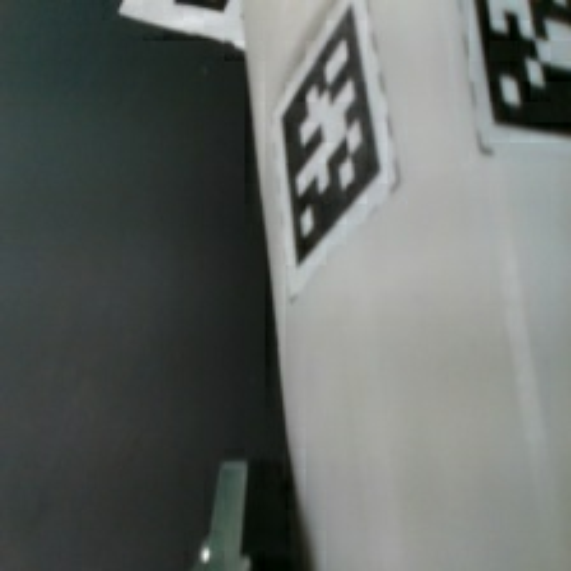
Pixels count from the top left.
| camera-to-point (x=172, y=347) distance (centimetres) | 17 |
| camera-to-point (x=200, y=406) distance (centimetres) | 16 |
| point (x=24, y=444) z distance from camera (centimetres) | 19 |
